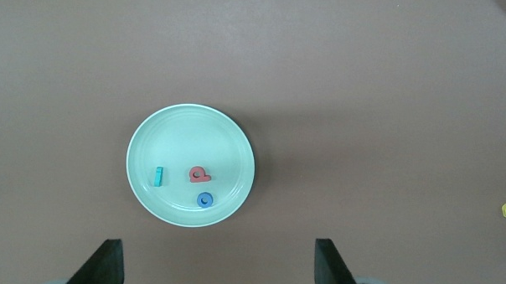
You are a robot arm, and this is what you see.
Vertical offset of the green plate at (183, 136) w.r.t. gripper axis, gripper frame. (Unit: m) Up: 0.010 metres.
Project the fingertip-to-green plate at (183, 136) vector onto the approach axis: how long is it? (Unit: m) 0.350 metres.
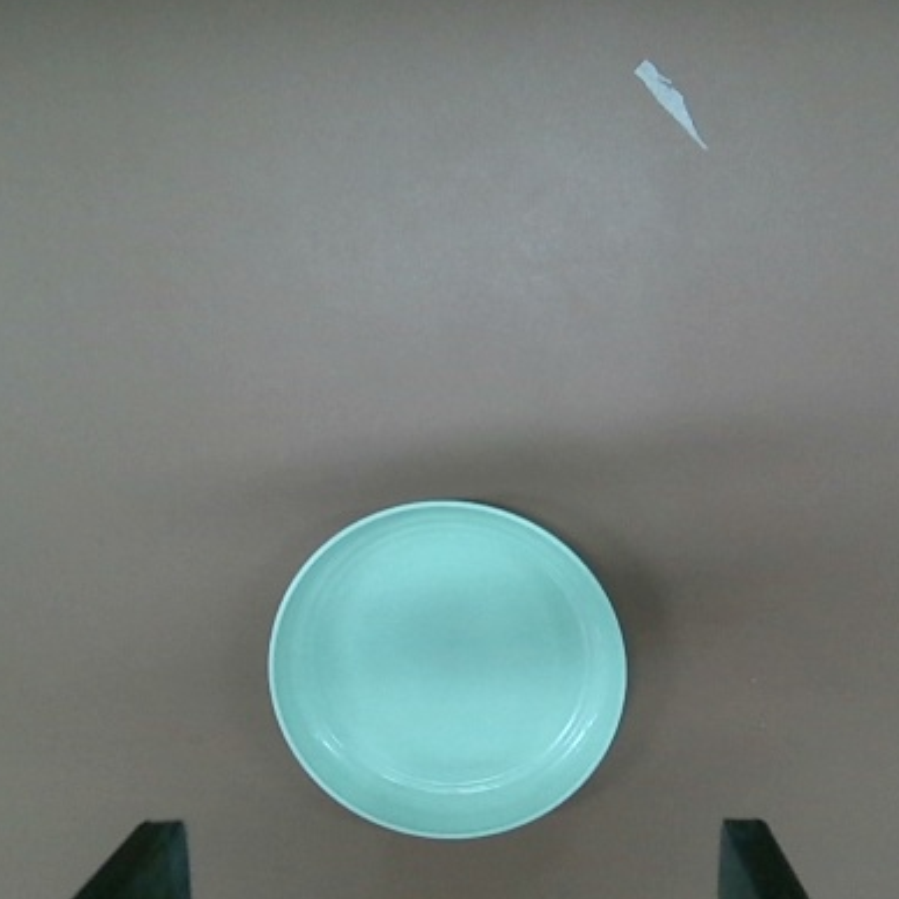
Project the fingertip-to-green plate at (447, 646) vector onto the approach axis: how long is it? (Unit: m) 0.349 metres.
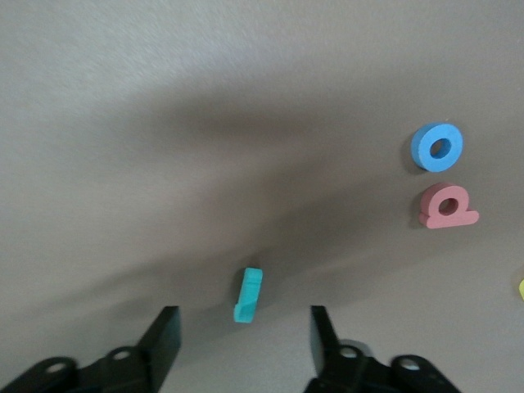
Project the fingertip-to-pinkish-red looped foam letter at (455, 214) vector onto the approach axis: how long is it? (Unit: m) 0.019 metres.
